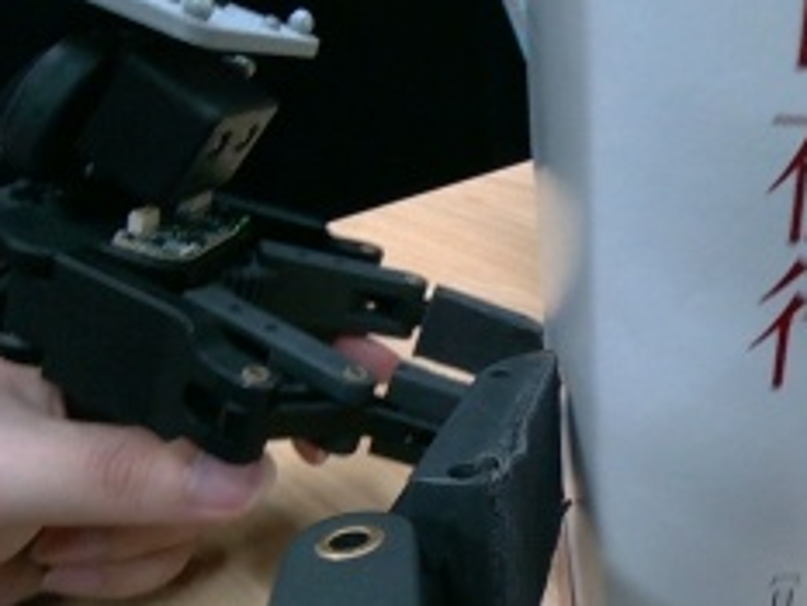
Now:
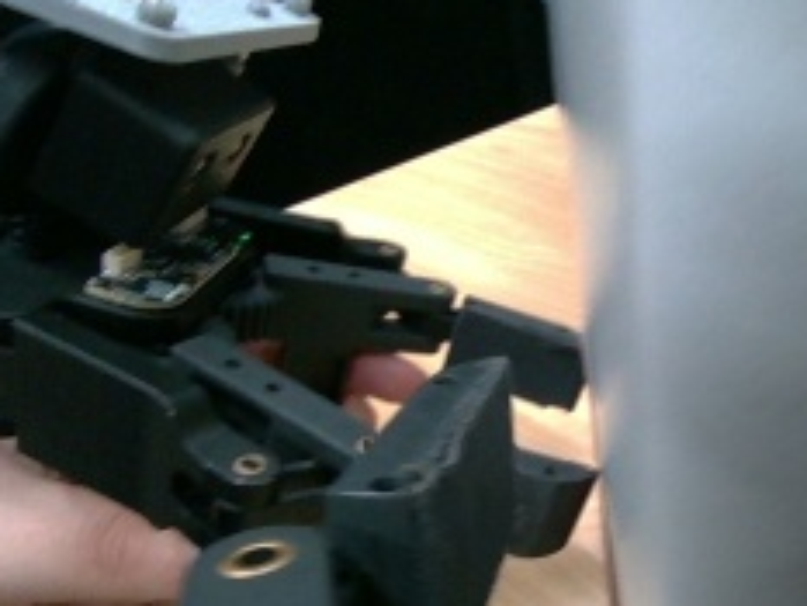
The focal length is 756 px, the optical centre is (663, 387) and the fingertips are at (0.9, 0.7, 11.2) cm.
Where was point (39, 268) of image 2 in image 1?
[72, 225]
